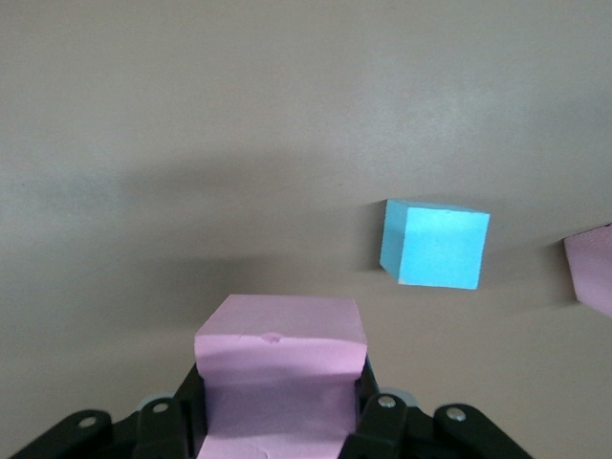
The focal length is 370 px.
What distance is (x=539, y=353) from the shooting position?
35.3 cm

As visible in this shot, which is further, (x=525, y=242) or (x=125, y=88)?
(x=525, y=242)

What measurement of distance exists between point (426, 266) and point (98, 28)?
1.048 feet

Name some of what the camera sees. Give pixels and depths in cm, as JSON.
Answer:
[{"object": "pink block", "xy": [279, 374], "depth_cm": 12.5}, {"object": "light blue block", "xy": [435, 244], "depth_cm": 27.2}]

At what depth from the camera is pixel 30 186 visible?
316 mm

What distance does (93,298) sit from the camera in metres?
0.34

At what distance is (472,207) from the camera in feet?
1.07

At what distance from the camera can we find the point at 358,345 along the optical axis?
0.12 metres

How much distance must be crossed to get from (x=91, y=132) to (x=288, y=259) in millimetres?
199

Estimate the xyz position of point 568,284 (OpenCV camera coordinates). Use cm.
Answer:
(24.2, 5.0, 34.1)

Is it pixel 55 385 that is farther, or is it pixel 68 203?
pixel 55 385

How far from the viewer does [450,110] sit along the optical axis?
31.2cm

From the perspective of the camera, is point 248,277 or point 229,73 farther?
point 248,277

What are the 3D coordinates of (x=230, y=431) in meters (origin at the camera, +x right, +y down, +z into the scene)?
(-0.027, 0.070, 0.129)

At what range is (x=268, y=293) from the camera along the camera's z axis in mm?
337

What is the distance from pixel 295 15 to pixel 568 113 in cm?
24.5

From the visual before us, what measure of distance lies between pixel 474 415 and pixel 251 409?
0.234 feet

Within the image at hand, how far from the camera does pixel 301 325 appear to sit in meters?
0.14
